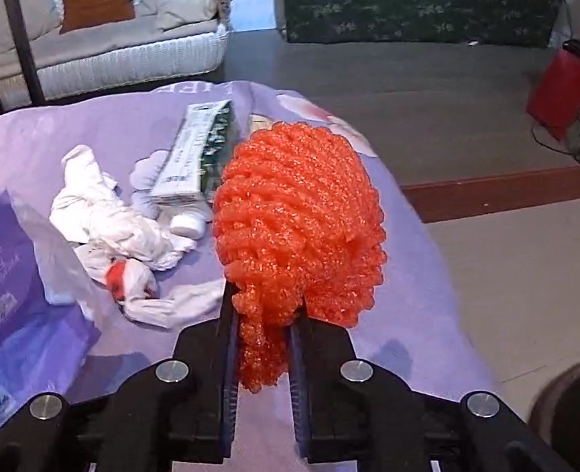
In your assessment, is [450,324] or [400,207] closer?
[450,324]

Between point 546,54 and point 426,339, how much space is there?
107.26 inches

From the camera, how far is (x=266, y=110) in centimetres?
43.1

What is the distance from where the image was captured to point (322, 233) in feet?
0.322

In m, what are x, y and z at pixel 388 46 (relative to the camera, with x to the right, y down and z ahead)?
(0.561, -1.033, 2.075)

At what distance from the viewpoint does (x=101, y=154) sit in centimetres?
41.2

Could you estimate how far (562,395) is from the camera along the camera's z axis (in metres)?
0.247

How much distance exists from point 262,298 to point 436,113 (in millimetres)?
1598

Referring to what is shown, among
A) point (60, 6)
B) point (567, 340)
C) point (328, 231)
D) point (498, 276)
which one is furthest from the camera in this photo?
point (60, 6)

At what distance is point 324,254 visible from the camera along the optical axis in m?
0.098

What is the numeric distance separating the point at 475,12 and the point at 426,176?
156.1 cm

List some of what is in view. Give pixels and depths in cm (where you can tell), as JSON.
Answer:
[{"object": "white sofa", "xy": [109, 31], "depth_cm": 136.3}, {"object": "red bag", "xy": [565, 92], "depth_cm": 127.7}, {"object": "orange foam fruit net", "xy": [297, 213]}]

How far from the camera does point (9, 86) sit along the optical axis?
121.0 cm

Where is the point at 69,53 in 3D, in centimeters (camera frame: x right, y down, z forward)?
(-81.0, -65.6, 125.3)

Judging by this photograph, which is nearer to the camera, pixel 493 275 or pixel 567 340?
pixel 567 340

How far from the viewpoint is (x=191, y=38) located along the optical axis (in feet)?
4.106

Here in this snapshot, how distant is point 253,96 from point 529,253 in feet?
3.497

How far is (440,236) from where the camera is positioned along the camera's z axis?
1.213m
